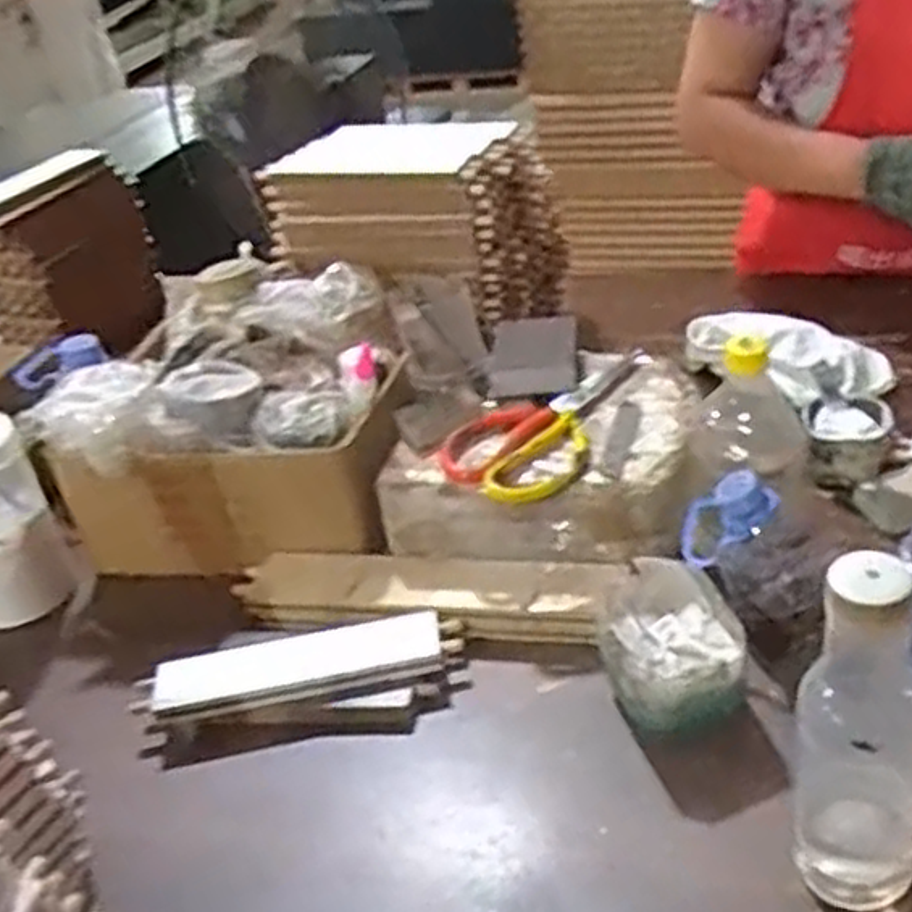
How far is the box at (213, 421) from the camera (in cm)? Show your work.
Edge pixels: (29, 428), (398, 428)
Physical size ≈ 32.5 cm
Size in the image = 398 − 29 = 369 px
Focal length ≈ 1070 px
Depth = focal length × physical size / size in the image = 1070 × 32.5 / 369 = 94.2 cm
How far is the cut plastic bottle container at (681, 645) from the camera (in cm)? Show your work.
Edge pixels: (666, 558), (666, 734)
Physical size ≈ 11.7 cm
Size in the image = 734 − 558 = 176 px
Depth = focal length × physical size / size in the image = 1070 × 11.7 / 176 = 71.1 cm
